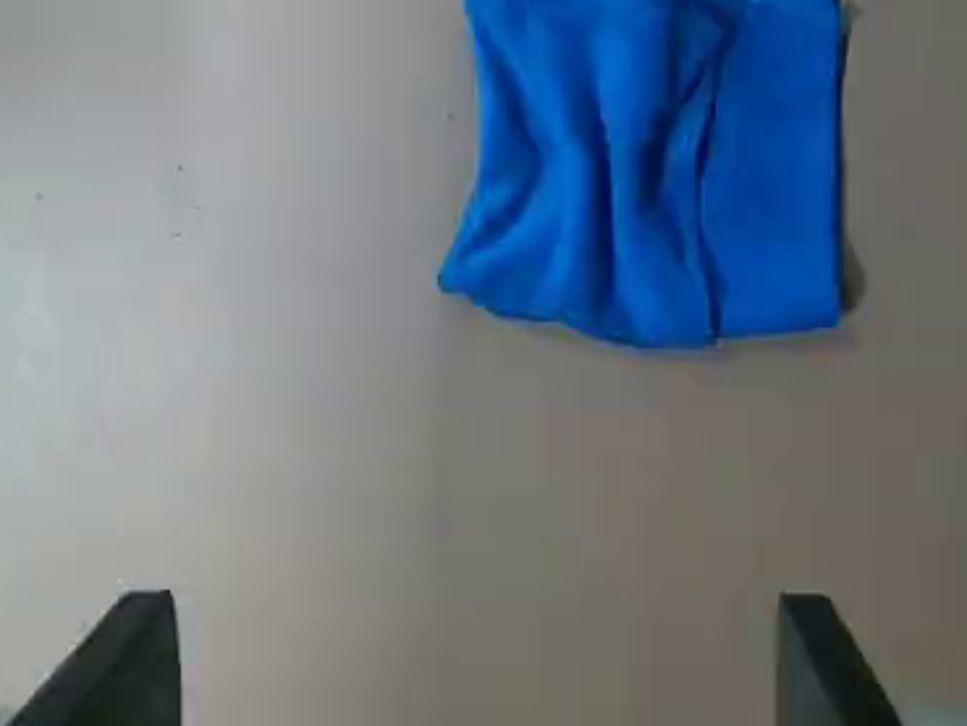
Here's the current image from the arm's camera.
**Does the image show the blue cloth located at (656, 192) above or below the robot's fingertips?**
above

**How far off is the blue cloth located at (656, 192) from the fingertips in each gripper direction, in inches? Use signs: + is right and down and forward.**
[2.1, -1.9, 10.1]

